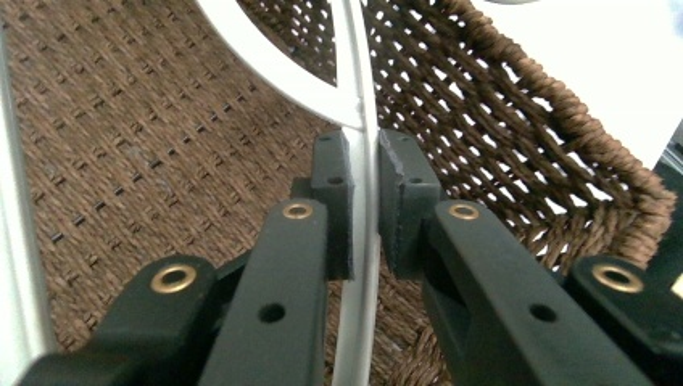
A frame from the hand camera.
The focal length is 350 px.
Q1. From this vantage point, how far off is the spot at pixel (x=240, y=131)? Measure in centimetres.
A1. 22.6 centimetres.

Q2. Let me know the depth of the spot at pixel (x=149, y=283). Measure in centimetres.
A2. 6.0 centimetres.

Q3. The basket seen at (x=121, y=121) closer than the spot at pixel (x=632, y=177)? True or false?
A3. False.

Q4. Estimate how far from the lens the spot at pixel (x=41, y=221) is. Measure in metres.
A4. 0.188 metres.

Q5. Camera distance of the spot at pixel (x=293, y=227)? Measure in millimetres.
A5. 71 millimetres.

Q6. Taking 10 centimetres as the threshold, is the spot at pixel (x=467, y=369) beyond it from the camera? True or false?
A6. False.

